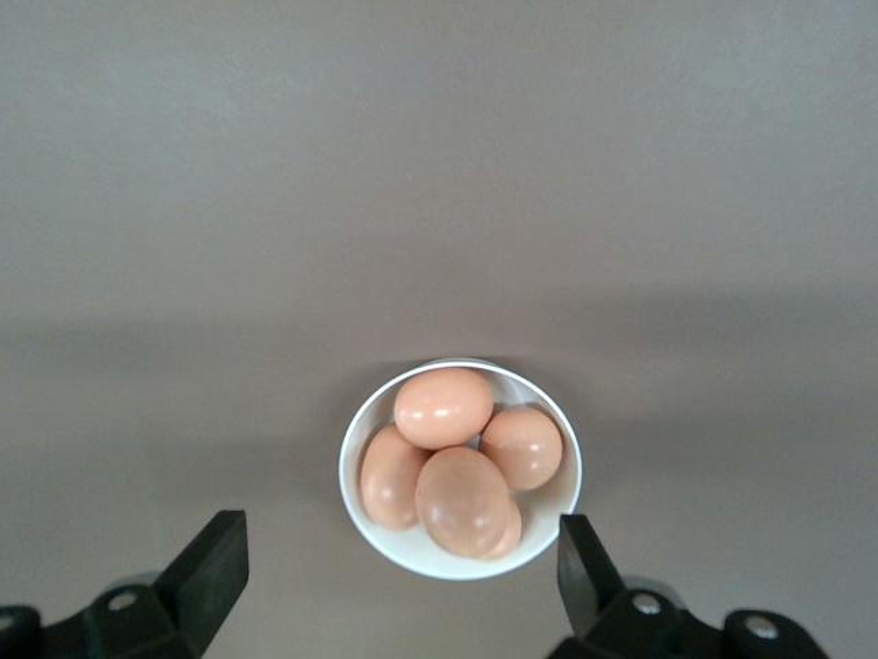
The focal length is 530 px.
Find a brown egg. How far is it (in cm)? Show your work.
Pixel: (461, 494)
Edges: (462, 446), (462, 555)
Apparent size = 555 - 446 = 109 px
Actual size: about 4.8 cm
Distance = focal length * actual size / apparent size = 530 * 4.8 / 109 = 23.3 cm
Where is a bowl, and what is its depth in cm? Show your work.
Pixel: (409, 548)
Edges: (401, 566), (516, 374)
Apparent size = sqrt((516 - 401)^2 + (566 - 374)^2) = 224 px
Actual size: about 11.6 cm
Distance = focal length * actual size / apparent size = 530 * 11.6 / 224 = 27.4 cm
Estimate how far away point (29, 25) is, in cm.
25.8
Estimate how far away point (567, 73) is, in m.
0.255
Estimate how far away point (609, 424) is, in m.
0.298
